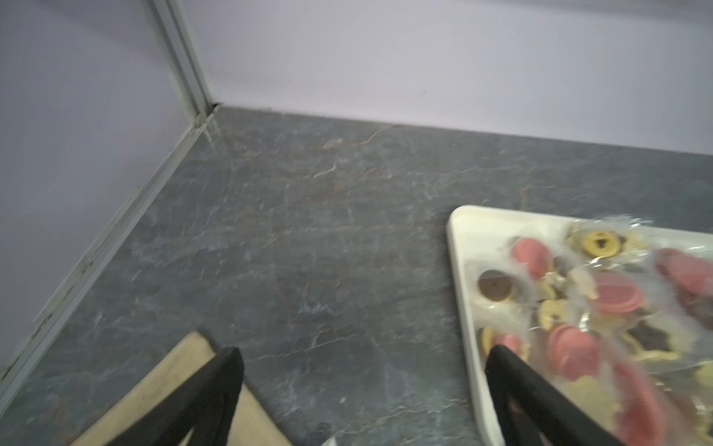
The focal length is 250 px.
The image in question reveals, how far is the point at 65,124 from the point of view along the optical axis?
0.874 feet

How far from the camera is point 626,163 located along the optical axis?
0.424 m

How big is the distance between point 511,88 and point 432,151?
172 mm

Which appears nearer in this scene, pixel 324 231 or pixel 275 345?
pixel 275 345

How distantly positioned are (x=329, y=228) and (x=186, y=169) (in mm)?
217

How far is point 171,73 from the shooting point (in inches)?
16.25

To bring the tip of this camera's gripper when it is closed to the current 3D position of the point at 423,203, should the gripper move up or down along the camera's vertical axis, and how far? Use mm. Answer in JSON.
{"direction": "up", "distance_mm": 71}

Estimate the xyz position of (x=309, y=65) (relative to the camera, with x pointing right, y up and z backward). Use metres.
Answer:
(-0.083, 0.242, -0.420)

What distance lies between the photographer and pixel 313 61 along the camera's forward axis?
0.414 m

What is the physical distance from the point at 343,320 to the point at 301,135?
0.285 metres

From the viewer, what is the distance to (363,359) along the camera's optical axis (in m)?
0.217

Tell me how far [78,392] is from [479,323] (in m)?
0.331

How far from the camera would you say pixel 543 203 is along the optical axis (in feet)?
1.149

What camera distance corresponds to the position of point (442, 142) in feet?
1.377

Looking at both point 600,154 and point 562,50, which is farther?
point 600,154

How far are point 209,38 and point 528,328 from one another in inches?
22.54

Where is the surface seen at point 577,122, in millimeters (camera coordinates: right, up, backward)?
(393, 165, -451)

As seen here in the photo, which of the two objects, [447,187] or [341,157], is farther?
[341,157]

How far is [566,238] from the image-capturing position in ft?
0.946

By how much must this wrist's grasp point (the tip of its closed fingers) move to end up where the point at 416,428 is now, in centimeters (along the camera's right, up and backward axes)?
(4.4, -9.9, -9.6)

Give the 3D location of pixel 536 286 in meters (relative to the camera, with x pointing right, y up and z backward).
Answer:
(0.185, -0.065, -0.262)

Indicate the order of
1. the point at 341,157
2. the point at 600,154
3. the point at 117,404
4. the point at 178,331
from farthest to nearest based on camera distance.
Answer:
the point at 600,154 → the point at 341,157 → the point at 178,331 → the point at 117,404

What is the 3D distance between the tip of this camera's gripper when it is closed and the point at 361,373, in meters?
0.136

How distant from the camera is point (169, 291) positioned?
0.241m

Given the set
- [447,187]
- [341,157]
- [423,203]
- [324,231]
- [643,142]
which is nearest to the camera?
[324,231]

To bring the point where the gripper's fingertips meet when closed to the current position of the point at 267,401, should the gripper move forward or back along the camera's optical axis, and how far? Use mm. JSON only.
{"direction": "forward", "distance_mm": 101}

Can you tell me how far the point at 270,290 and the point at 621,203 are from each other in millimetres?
489
